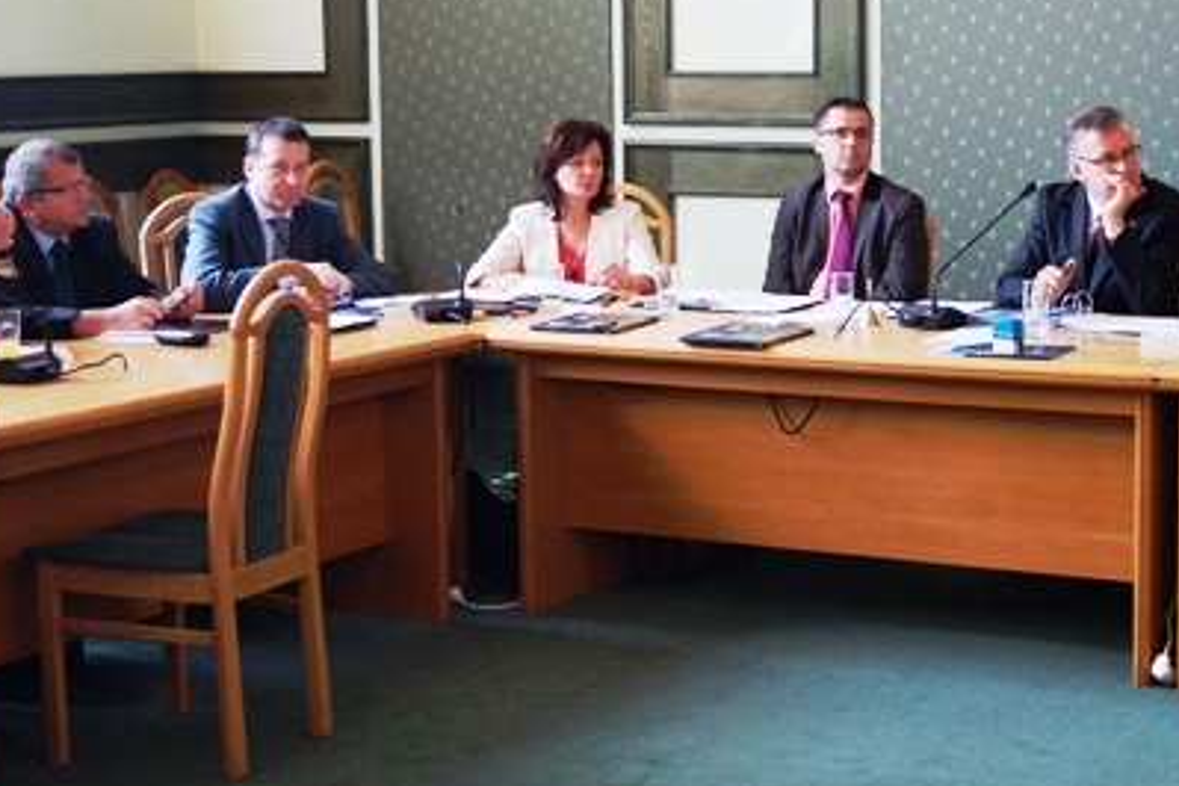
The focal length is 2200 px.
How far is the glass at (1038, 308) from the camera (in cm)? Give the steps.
Edge pixels: (1038, 275), (1043, 336)
Physical span ≈ 16.2 cm
Apparent span = √((1043 - 1038)² + (336 - 275)²) = 61 px
Distance = focal length · physical span / apparent span = 2200 · 16.2 / 61 = 584.3 cm
